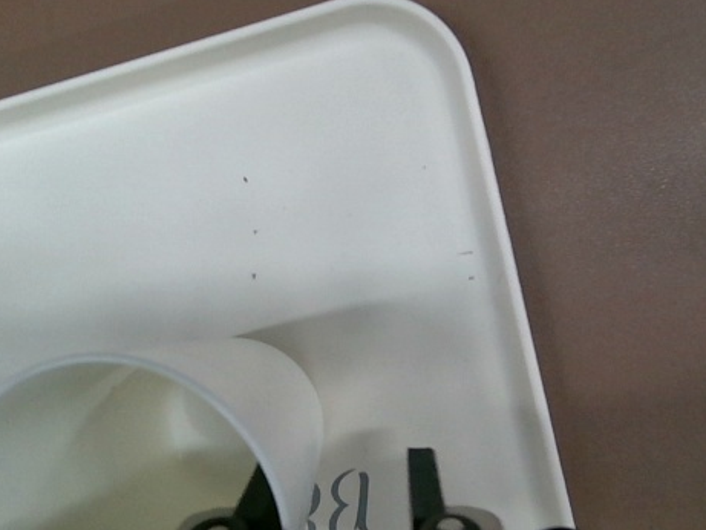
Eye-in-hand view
Give a pixel on the cup, and its distance along the optical axis in centimeters. Format: JSON
Answer:
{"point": [91, 478], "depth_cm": 17.7}
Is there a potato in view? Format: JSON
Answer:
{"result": false}
For this image, determine the depth of the surface at (333, 262). Use centimeters. Format: JSON
Answer:
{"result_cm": 19.8}
What distance is the surface at (84, 466) from the camera at (centimeters)? Format: JSON
Answer:
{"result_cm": 17.6}
